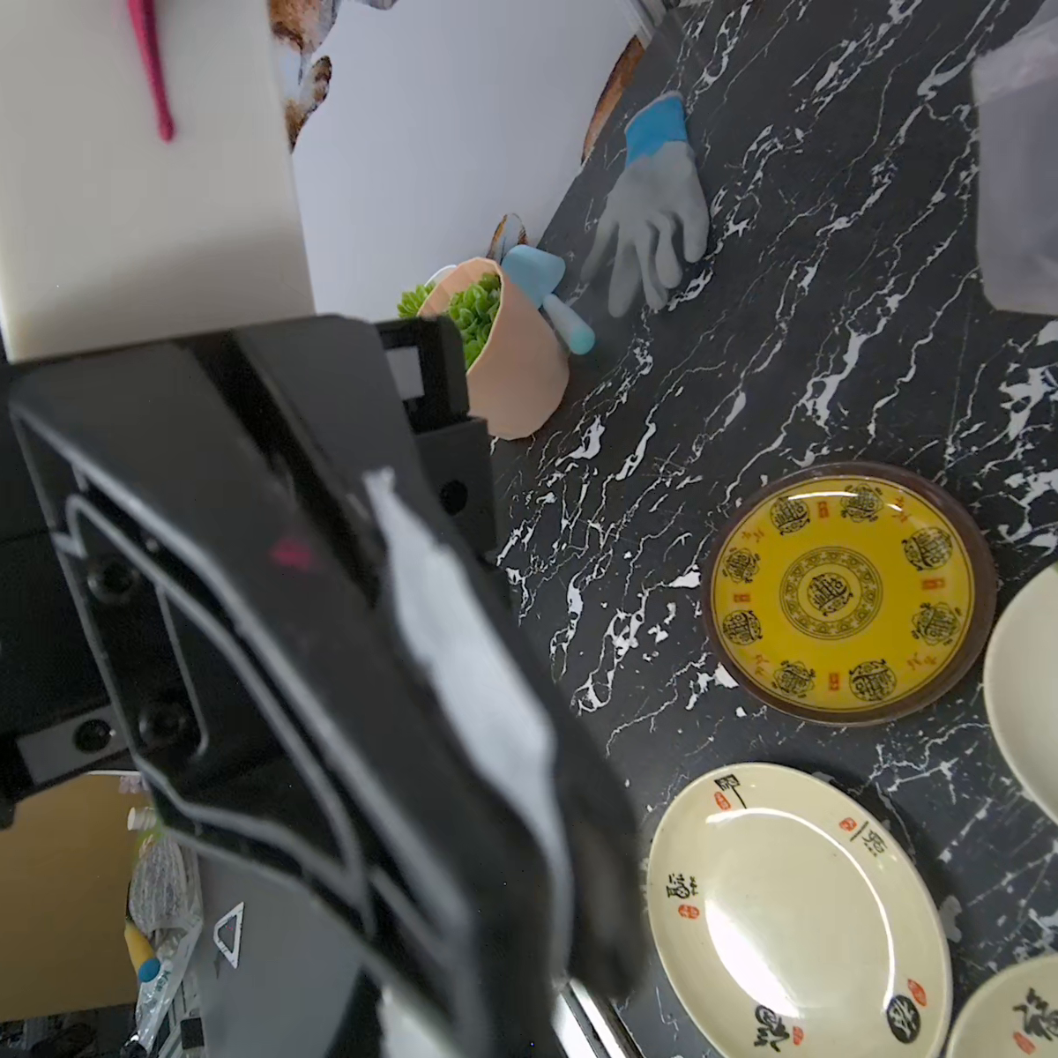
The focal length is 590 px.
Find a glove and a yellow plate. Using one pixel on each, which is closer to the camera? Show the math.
Glove: at (657, 200), depth: about 53.9 cm
Yellow plate: at (851, 585), depth: about 35.5 cm
Comparison: 35.5 < 53.9
Closer to the camera: yellow plate
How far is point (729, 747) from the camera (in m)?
0.385
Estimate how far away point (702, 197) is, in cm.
51.8
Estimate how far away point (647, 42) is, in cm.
66.7
